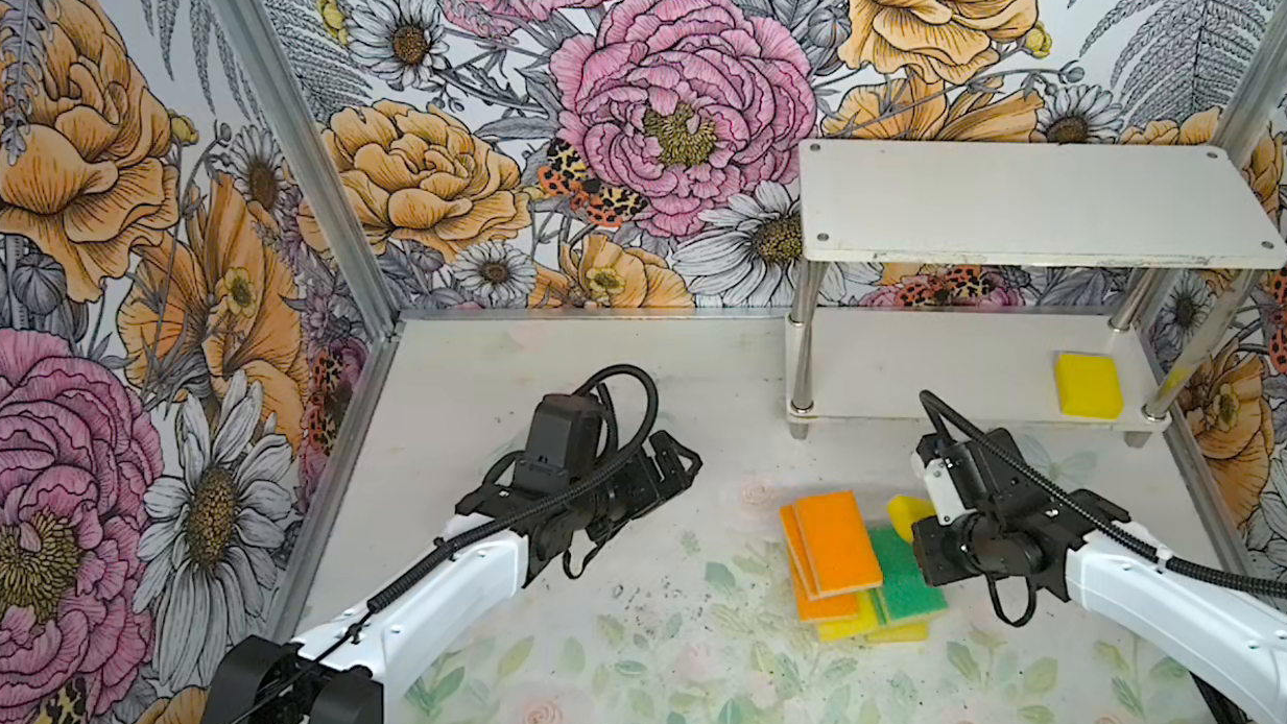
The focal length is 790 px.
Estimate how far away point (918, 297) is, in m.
1.28
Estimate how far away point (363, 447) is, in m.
1.09
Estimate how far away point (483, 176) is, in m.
1.10
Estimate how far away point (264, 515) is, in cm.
96.4
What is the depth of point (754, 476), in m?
1.06
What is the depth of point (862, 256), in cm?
82.2
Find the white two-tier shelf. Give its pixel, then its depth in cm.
(858, 364), 108.2 cm
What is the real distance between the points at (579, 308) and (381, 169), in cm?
35.1
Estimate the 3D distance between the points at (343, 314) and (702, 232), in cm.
54.7
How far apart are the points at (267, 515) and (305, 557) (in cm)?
8.8
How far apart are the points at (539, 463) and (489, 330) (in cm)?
62.2
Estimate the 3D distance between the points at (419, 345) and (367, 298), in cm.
10.6
